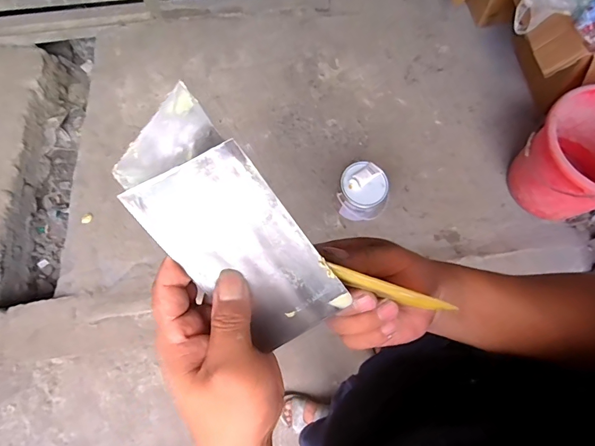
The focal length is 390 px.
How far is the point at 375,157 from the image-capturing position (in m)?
1.490

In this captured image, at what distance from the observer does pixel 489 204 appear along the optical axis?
143.1 cm

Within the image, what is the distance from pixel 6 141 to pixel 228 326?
1693mm

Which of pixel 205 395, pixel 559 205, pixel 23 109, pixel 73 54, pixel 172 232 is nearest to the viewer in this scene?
pixel 205 395

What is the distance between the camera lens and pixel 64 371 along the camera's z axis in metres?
1.186

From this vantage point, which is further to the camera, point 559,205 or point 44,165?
point 44,165

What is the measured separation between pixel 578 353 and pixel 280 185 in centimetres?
123.0

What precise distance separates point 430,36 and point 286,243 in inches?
71.12

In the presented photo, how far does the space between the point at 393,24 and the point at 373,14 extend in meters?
0.112

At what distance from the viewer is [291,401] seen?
1.204m

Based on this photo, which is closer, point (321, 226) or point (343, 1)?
point (321, 226)

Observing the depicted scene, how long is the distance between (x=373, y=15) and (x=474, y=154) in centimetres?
84.7

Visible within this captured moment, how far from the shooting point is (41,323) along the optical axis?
1.228m

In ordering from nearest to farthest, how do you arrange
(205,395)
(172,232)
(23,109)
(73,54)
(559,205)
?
(205,395)
(172,232)
(559,205)
(23,109)
(73,54)

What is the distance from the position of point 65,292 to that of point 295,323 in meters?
1.262

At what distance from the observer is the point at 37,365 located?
118.7 centimetres

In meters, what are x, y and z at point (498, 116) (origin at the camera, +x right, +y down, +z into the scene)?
(0.802, -0.427, 1.553)

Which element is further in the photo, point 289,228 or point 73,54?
point 73,54

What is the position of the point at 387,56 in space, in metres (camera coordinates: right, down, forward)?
(0.373, -0.691, 1.612)

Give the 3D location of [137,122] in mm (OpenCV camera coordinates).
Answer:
(-615, -384, 1479)

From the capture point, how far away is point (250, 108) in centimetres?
155.4

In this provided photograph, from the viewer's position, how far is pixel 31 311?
1.229 meters

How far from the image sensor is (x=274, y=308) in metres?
0.251
